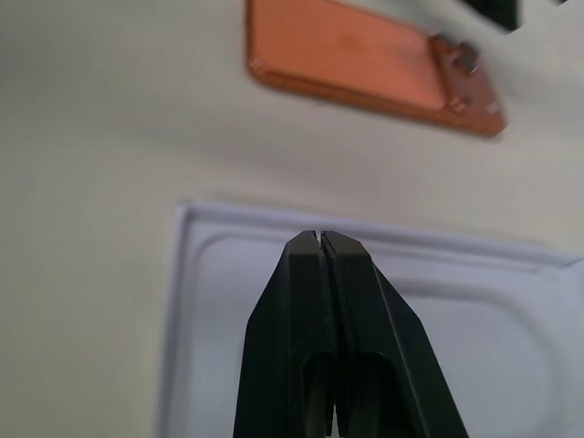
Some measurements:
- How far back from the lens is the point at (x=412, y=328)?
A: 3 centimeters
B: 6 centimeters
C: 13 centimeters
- B
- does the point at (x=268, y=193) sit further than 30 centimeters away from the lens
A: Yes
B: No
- B
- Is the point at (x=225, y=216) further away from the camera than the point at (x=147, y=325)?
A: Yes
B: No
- A
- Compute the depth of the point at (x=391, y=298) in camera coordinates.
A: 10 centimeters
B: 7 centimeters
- B
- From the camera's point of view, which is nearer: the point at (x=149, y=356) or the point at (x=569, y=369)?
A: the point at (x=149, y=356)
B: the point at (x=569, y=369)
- A
